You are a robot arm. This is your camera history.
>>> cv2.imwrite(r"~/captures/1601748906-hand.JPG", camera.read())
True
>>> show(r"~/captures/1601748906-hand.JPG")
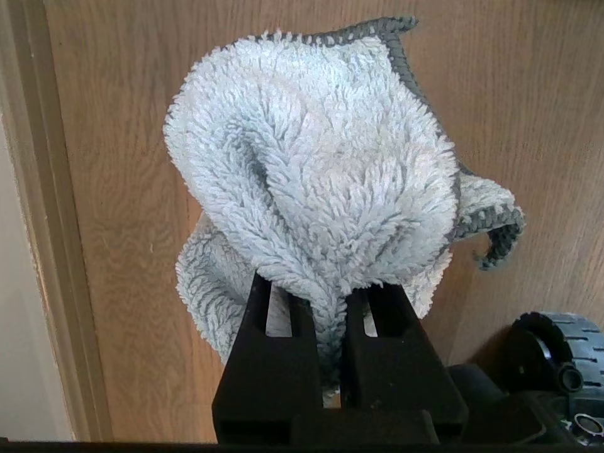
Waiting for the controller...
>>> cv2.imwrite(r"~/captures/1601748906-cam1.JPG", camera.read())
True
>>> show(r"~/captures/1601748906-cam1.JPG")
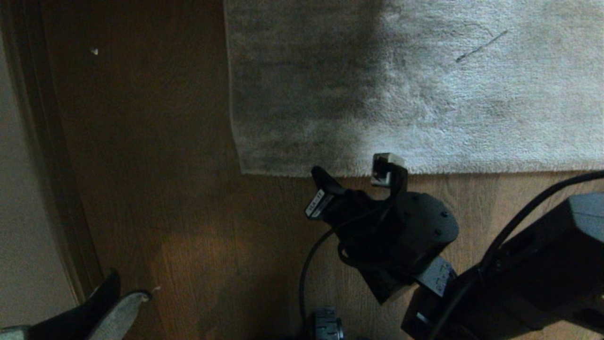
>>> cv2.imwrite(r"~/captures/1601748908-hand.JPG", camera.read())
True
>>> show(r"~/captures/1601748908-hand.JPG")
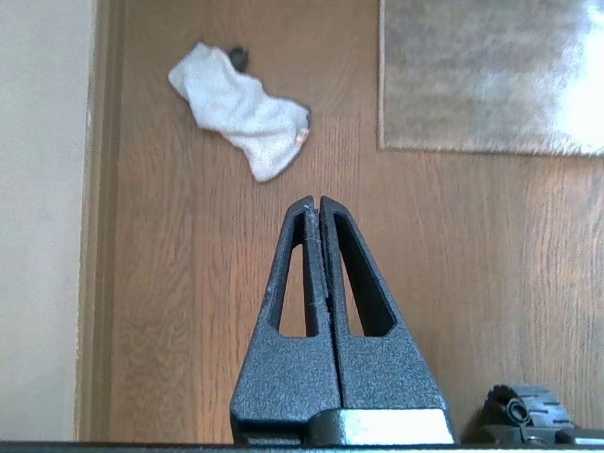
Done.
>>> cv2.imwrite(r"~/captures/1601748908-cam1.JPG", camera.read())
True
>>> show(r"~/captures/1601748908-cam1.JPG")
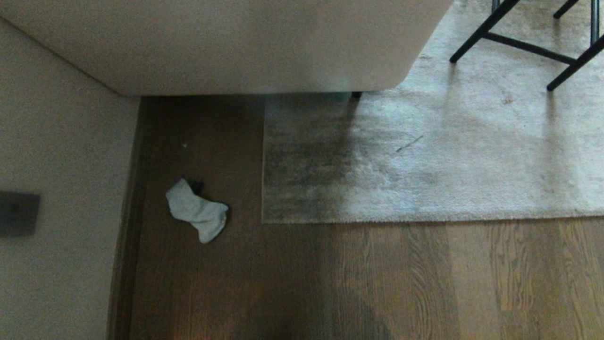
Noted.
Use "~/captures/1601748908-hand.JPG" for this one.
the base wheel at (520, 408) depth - 0.557 meters
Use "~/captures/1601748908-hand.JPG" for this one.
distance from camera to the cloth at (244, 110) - 0.604 meters
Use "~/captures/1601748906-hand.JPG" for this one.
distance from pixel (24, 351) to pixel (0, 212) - 0.158 meters
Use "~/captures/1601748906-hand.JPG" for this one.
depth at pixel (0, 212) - 0.370 meters
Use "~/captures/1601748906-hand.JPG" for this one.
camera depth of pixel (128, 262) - 0.514 meters
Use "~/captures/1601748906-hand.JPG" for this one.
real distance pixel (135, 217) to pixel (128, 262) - 0.065 meters
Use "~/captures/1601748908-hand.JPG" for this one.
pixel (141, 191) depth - 0.616 meters
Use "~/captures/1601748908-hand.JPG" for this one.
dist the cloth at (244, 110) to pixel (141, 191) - 0.199 meters
